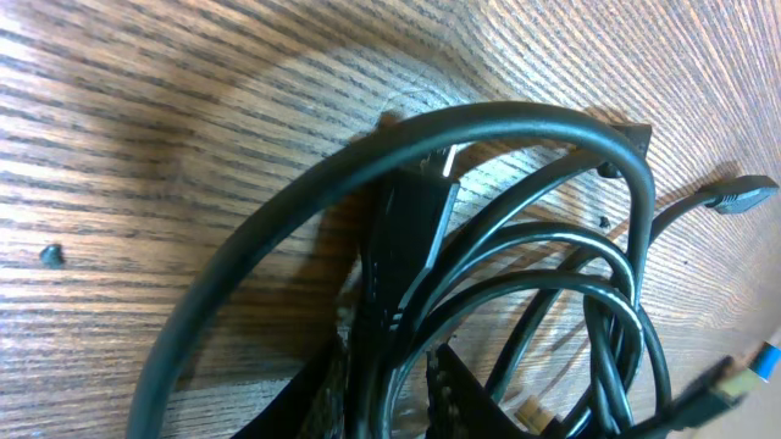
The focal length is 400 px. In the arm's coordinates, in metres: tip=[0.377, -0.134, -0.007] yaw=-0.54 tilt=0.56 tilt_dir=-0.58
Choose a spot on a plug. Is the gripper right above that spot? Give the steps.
Plug: at (745, 190)
Spot straight below the gripper: (387, 360)
Gap right in the picture ~ 0.188 m
Gap up in the picture ~ 0.005 m
Picture right, in the arm's axes = (cos(yaw), sin(yaw)) = (cos(-0.54), sin(-0.54)) = (0.858, -0.514)
Picture up, in the arm's axes = (-sin(yaw), cos(yaw)) = (0.514, 0.858)
Move = gap right * picture right + gap up * picture up = 0.188 * (0.858, -0.514) + 0.005 * (0.514, 0.858) = (0.164, -0.092) m
Target = tip + move = (0.377, -0.134) + (0.164, -0.092) = (0.541, -0.226) m
Distance to move = sqrt(0.164**2 + (-0.092)**2) = 0.188 m
Lined up (within 0.02 m)? 0.188 >= 0.02, so no
